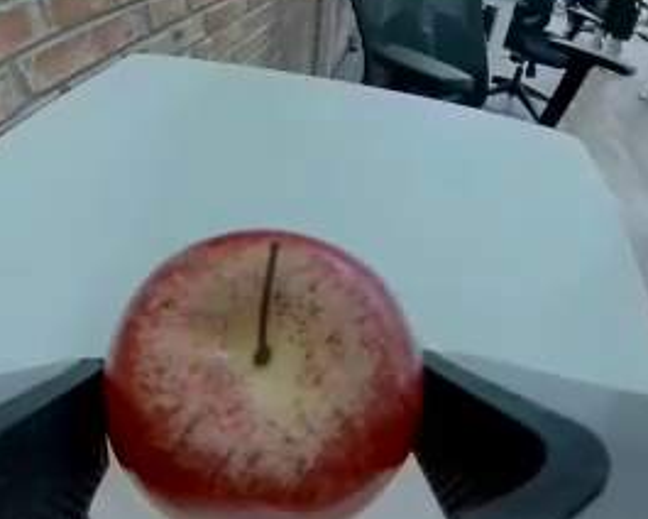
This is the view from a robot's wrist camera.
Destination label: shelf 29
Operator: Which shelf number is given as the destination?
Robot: The destination is shelf 29.
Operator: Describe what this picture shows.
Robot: A gripper with dark fingers holds a red apple over a white table, with office chairs and a brick wall behind it.
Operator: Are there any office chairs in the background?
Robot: Yes, there are.
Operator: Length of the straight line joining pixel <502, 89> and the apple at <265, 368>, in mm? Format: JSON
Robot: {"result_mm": 2324}
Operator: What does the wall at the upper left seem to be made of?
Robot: Brick
